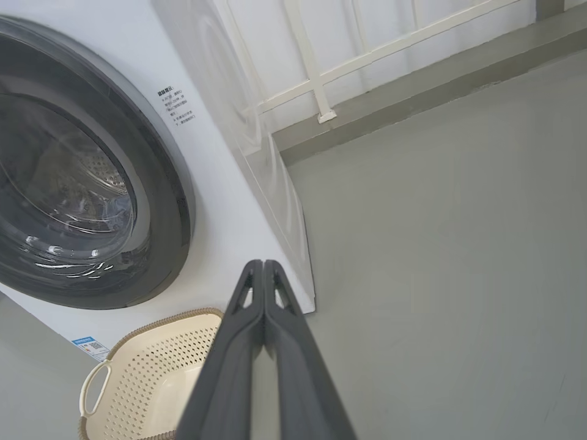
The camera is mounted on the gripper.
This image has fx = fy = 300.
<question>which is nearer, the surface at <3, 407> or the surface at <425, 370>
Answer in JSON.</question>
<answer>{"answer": "surface at <425, 370>"}</answer>
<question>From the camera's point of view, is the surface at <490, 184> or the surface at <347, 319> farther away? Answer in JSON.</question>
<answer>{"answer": "surface at <490, 184>"}</answer>
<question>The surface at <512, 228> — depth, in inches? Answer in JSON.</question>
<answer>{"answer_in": 23.3}</answer>
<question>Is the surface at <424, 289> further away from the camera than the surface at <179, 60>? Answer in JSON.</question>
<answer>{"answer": true}</answer>
